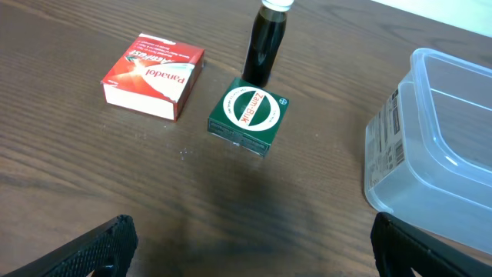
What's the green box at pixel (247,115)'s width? Approximately 6.2 cm.
